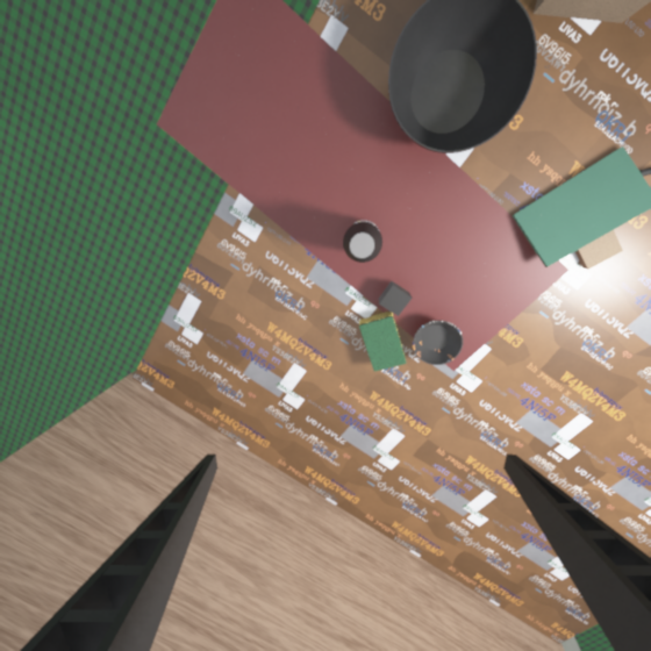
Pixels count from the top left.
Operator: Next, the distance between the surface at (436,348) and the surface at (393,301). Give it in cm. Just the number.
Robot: 13
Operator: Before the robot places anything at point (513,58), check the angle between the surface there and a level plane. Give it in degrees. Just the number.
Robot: 63
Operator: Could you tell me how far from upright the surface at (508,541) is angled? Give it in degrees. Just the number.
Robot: 90
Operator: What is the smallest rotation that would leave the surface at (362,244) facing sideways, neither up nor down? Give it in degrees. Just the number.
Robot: 90
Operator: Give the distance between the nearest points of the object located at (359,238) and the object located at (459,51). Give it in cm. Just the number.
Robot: 11
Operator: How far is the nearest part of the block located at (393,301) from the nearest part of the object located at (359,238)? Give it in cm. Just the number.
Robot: 6
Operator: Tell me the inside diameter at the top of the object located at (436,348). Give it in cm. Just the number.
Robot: 8
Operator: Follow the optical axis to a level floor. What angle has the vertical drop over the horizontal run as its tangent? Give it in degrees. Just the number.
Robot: 69
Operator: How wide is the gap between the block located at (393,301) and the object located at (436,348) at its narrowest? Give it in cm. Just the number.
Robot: 4
